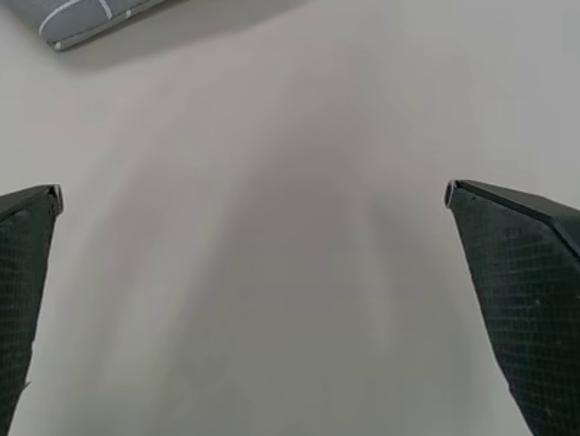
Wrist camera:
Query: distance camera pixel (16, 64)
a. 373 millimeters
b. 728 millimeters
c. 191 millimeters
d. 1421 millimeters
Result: c
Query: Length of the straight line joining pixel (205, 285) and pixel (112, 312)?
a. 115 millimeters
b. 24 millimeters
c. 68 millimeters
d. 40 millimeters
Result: b
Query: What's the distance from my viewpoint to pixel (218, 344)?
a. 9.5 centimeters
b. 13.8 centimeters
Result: b
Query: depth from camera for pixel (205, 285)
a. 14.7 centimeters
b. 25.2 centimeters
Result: a
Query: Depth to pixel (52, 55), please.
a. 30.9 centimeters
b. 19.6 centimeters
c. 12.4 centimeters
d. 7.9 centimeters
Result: b
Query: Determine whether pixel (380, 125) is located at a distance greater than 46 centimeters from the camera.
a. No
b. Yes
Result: a
